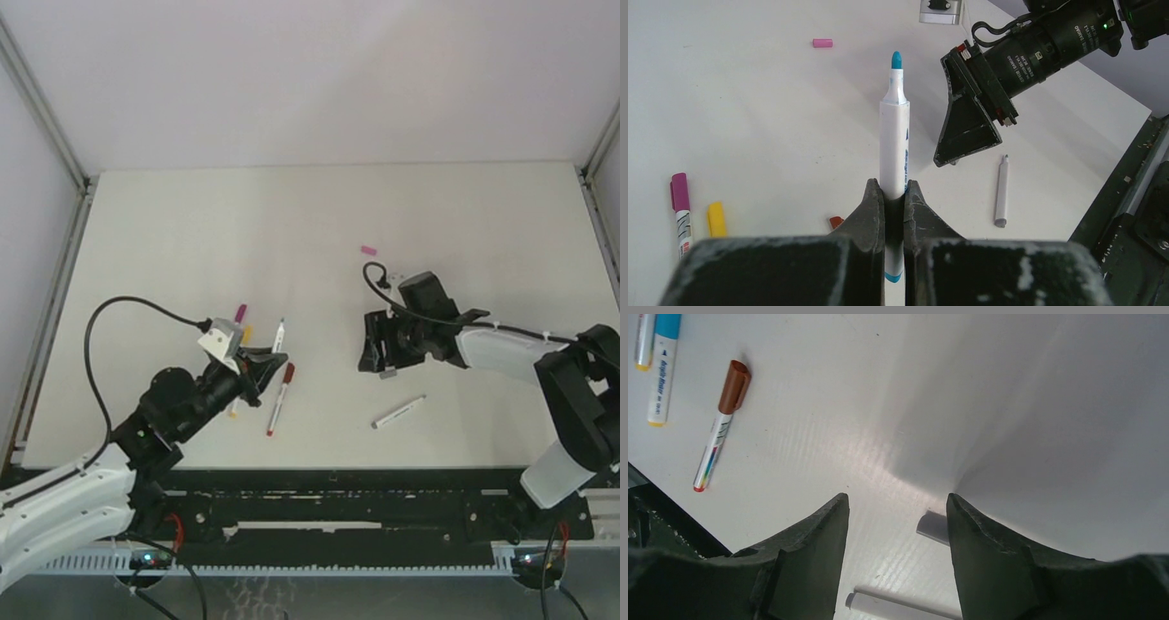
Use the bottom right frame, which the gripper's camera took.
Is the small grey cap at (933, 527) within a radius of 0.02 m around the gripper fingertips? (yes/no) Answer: No
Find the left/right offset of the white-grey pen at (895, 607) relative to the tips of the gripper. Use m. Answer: Probably 0.002 m left.
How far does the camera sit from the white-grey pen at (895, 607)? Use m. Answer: Approximately 0.195 m.
